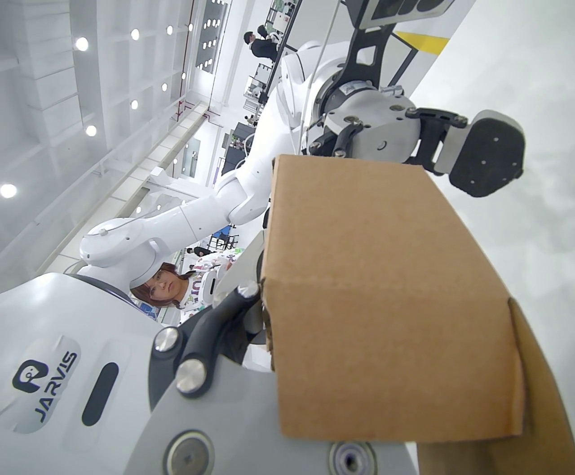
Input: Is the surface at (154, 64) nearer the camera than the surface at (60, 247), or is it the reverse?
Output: surface at (60, 247)
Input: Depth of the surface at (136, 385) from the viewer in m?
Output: 0.28
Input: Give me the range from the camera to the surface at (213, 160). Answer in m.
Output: 6.29
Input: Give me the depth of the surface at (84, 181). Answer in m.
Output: 4.43
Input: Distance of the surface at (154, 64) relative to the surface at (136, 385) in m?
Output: 7.10
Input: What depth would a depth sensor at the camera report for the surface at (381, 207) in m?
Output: 0.09
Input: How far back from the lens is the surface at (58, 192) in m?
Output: 3.94
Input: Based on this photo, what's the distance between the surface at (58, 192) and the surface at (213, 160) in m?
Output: 3.60
